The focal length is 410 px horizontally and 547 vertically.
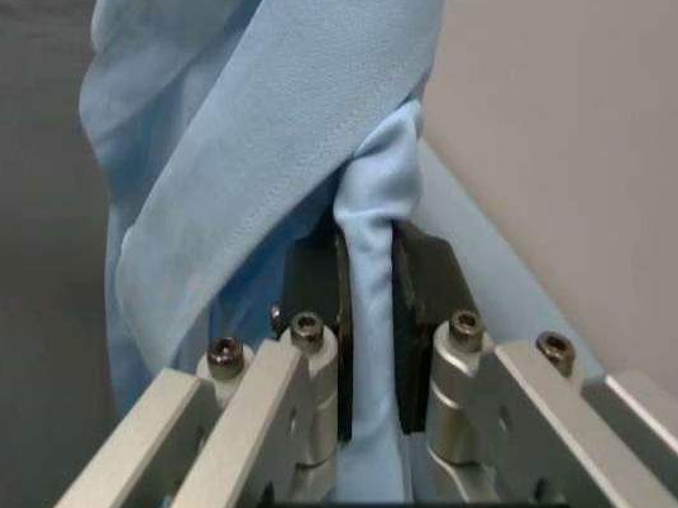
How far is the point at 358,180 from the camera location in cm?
11.9

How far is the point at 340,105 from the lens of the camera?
0.12 meters

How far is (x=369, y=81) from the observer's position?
115mm

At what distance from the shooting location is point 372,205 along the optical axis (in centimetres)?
11.8
